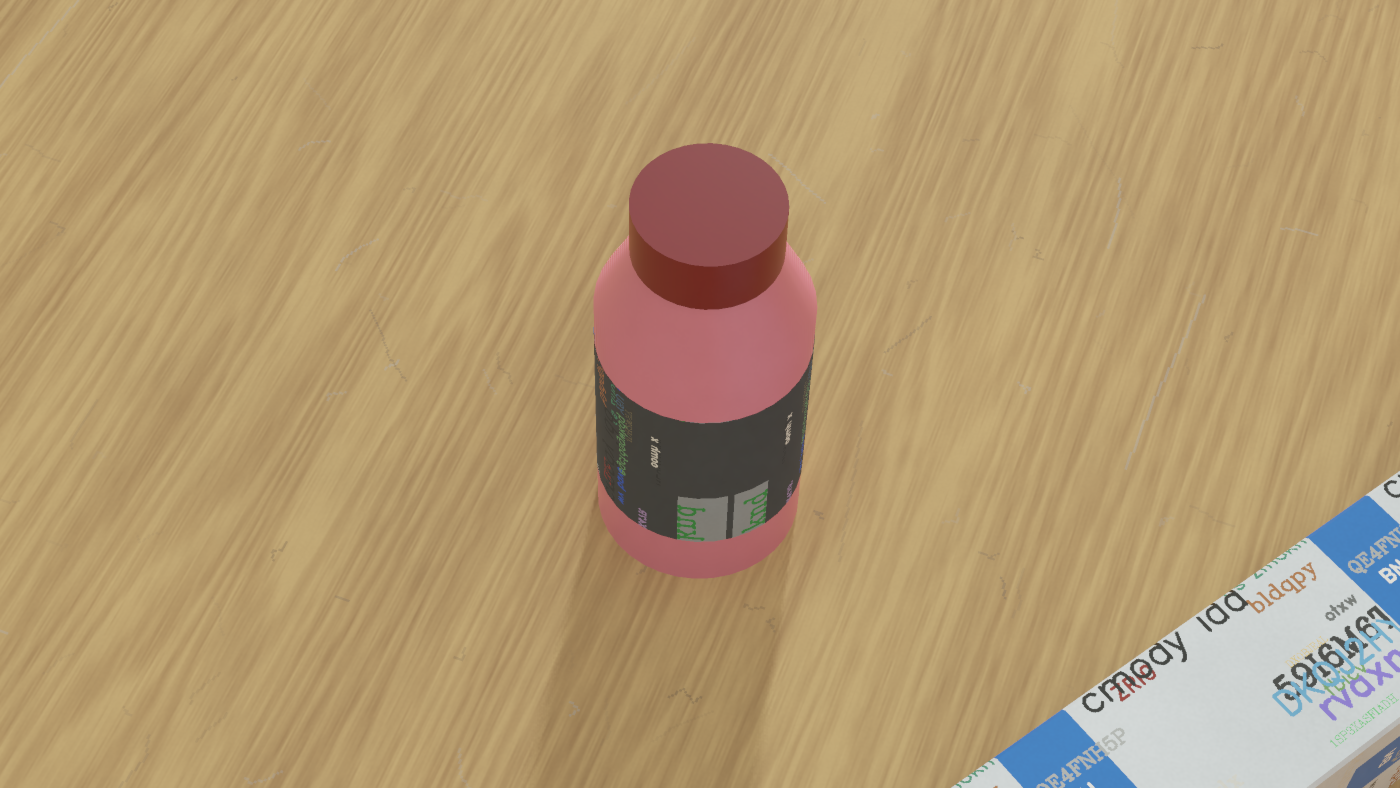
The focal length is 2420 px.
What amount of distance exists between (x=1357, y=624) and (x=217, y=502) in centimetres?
24.1

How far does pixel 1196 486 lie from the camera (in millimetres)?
535

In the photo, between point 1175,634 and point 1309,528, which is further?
point 1309,528

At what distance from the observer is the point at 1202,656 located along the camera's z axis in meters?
0.46

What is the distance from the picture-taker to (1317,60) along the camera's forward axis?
0.61 m

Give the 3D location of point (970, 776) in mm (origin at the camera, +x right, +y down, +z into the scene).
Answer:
(50, 71, 446)

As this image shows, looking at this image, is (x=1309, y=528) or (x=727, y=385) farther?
(x=1309, y=528)

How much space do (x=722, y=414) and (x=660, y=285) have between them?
0.03 m

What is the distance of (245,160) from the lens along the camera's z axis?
23.00 inches

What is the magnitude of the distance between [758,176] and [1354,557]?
14.0 centimetres

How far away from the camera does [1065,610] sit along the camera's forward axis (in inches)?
20.31

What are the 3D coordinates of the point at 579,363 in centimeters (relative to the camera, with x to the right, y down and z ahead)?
(-2.7, -0.7, 55.1)

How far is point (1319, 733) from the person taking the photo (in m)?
0.45

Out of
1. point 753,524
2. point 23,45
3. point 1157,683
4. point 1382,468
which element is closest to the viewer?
point 1157,683

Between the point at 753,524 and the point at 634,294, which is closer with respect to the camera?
the point at 634,294

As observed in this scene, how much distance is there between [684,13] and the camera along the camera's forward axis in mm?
616

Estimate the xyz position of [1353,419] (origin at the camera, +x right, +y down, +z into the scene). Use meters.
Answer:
(0.148, 0.006, 0.546)

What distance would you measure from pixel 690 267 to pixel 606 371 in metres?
0.04

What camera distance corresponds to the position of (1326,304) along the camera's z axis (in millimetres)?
565

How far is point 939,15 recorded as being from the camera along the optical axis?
617mm

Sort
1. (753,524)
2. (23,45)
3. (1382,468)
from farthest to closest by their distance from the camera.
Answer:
(23,45) → (1382,468) → (753,524)

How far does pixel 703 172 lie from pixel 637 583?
0.10 metres

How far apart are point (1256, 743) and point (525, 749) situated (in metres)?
0.15
